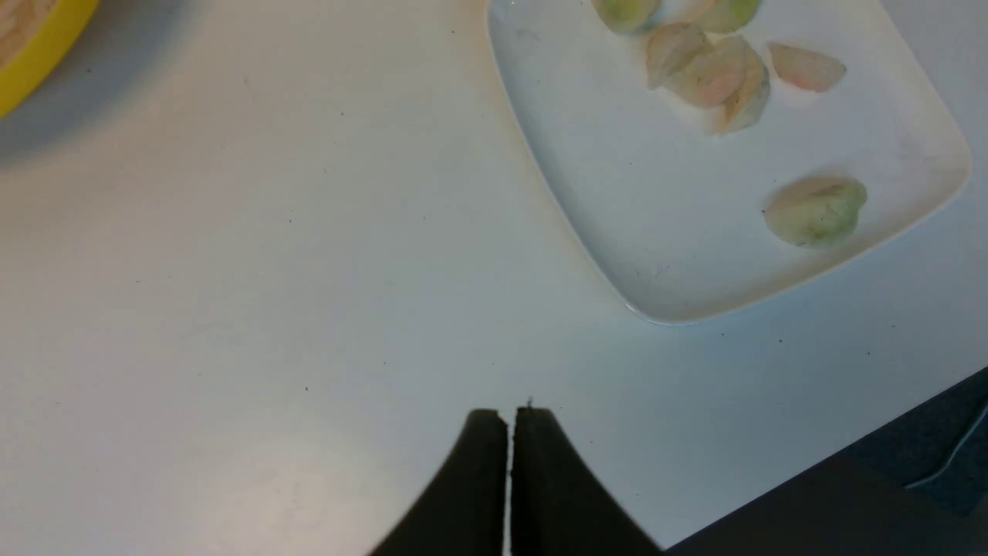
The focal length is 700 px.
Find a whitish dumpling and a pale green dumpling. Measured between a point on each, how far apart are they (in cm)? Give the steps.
Whitish dumpling: pixel (807, 68), depth ≈ 42.3 cm
Pale green dumpling: pixel (811, 221), depth ≈ 39.5 cm
Difference in the image plane ≈ 9.6 cm
Depth difference = 42.3 − 39.5 = 2.8 cm
Straight-line distance = √(difference in the image plane² + depth difference²) = √(9.6² + 2.8²) = 10.0 cm
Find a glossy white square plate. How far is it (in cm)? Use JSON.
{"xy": [664, 188], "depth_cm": 40.9}
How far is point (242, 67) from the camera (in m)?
0.410
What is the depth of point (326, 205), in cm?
39.6
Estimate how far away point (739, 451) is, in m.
0.384
